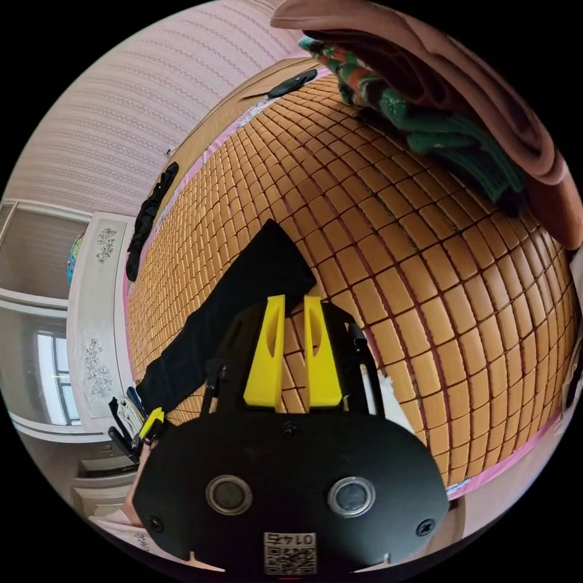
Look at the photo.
Q: The surface at [240, 289]: how much farther than the surface at [387, 250]?
A: The extra depth of the surface at [240, 289] over the surface at [387, 250] is 8.1 centimeters.
Q: distance camera the surface at [223, 207]
A: Relative to the camera, the surface at [223, 207] sits at a depth of 27.9 centimeters.
Q: How much is the distance from the surface at [387, 250] to the surface at [316, 266]?
A: Straight-line distance, the surface at [387, 250] to the surface at [316, 266]: 7.3 centimeters.
Q: Check whether the distance from the camera to the surface at [433, 266] is below 26 centimeters.
A: Yep
Q: What distance separates the surface at [246, 259] from the camera?
A: The z-distance from the camera to the surface at [246, 259] is 21.7 centimeters.
